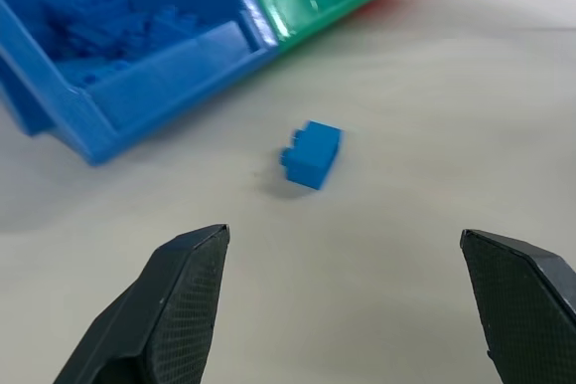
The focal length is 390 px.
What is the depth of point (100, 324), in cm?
6.1
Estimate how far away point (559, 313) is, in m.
0.064
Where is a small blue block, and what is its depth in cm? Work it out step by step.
Position in the image: (308, 159)
Opposite edges: (290, 146), (333, 161)
Apparent span = √((333 − 290)² + (161 − 146)²) = 46 px
Physical span ≈ 2.2 cm
Distance = focal length × physical span / apparent span = 390 × 2.2 / 46 = 18.7 cm
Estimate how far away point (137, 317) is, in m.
0.061
